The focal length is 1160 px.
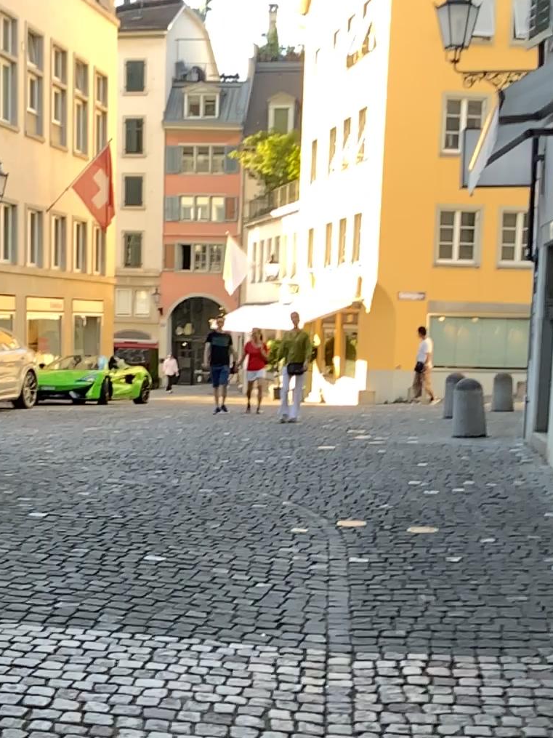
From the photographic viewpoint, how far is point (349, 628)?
492 centimetres

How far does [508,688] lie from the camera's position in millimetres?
4127

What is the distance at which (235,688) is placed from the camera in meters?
4.08

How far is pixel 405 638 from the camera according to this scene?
476 cm
